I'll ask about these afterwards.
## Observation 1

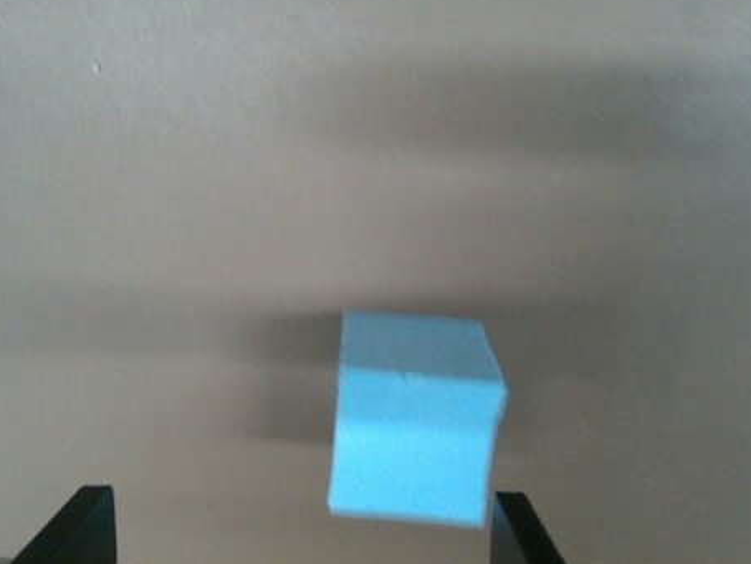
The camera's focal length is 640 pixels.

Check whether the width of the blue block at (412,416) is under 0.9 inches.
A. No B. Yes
A.
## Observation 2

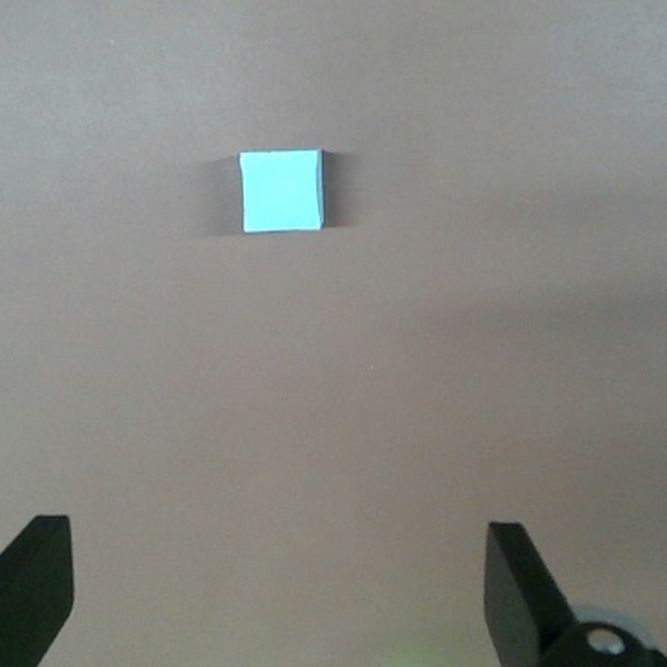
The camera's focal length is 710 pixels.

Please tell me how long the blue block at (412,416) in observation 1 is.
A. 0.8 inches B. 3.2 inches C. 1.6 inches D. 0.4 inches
B.
